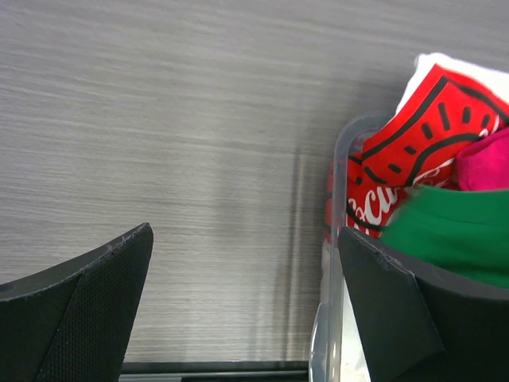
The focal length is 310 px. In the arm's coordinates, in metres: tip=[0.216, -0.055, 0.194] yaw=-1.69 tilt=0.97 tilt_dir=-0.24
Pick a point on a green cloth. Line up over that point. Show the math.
Green cloth: at (453, 230)
Spot straight below the gripper: (220, 224)
Gap right in the image ≈ 0.171 m
Gap up in the image ≈ -0.005 m
Image right, in the arm's axes = (cos(yaw), sin(yaw)) = (cos(-1.69), sin(-1.69)) = (-0.119, -0.993)
Image up, in the arm's axes = (-sin(yaw), cos(yaw)) = (0.993, -0.119)
Move = gap right × image right + gap up × image up = 0.171 × (-0.119, -0.993) + (-0.005) × (0.993, -0.119) = (-0.025, -0.169) m
Target = tip + move = (0.216, -0.055) + (-0.025, -0.169) = (0.191, -0.224) m
Length of the move = √((-0.025)² + (-0.169)²) = 0.171 m
Lined up to begin with (within 0.02 m)? 0.171 ≥ 0.02, so no
